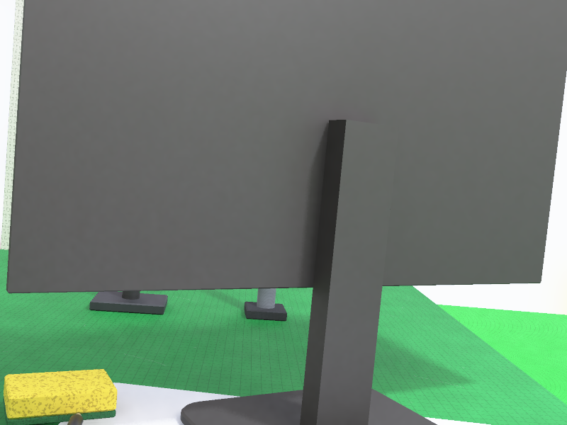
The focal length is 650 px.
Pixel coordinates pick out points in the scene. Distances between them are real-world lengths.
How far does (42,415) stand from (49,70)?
0.298 m

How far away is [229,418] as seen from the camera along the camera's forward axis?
1.895 feet

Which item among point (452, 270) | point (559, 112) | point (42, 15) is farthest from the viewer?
point (559, 112)

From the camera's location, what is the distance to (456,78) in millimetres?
612

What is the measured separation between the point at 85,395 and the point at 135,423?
1.97 inches

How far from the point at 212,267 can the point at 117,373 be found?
0.864 ft

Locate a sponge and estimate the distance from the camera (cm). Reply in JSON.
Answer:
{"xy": [58, 397], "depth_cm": 55.6}

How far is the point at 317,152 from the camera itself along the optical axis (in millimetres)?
544

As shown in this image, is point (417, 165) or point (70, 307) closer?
point (417, 165)

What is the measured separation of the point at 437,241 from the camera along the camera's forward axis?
623 millimetres

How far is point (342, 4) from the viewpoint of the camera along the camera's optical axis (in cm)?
54.0

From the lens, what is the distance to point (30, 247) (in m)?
0.437

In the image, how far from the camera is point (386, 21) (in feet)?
1.853

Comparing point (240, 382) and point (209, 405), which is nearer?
point (209, 405)

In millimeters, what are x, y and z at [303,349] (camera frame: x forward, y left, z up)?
(857, -27, -182)

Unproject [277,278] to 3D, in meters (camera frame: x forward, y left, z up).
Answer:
(0.537, 0.005, -0.055)

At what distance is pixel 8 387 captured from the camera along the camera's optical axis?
0.561 metres

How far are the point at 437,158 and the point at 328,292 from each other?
178mm
